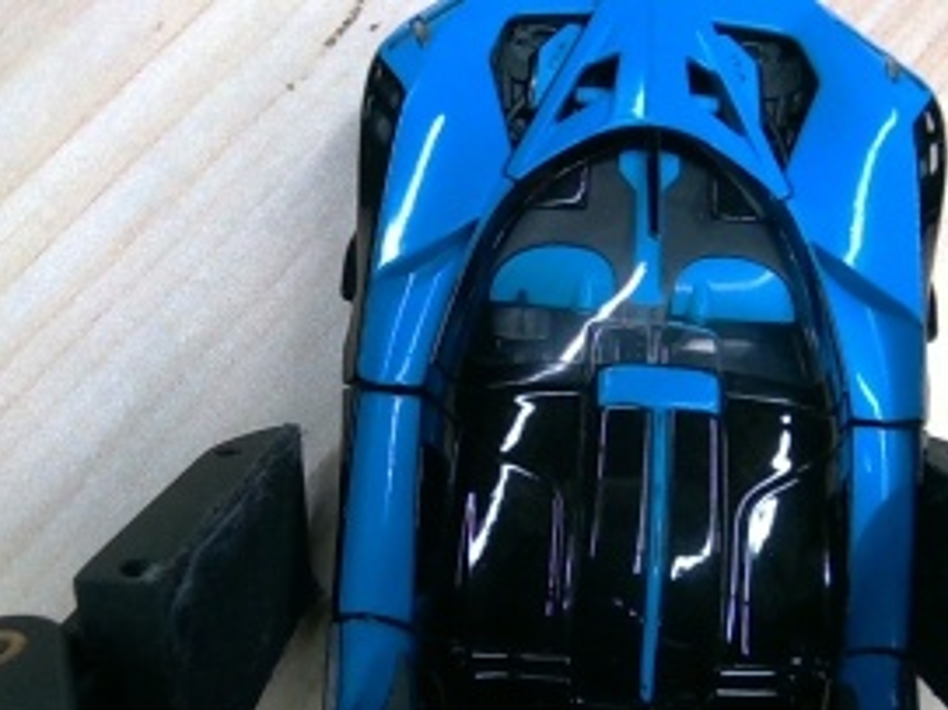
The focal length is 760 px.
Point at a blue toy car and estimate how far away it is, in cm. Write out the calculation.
Location: (655, 166)
Edges: (348, 409), (921, 431)
Span in pixels = sqrt((921 - 348)^2 + (431 - 409)^2) = 573 px
Actual span ≈ 5.6 cm
Distance = focal length * actual span / span in pixels = 760 * 5.6 / 573 = 7.4 cm
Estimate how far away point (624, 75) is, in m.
0.076
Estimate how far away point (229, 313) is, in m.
0.111
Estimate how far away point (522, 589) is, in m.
0.068
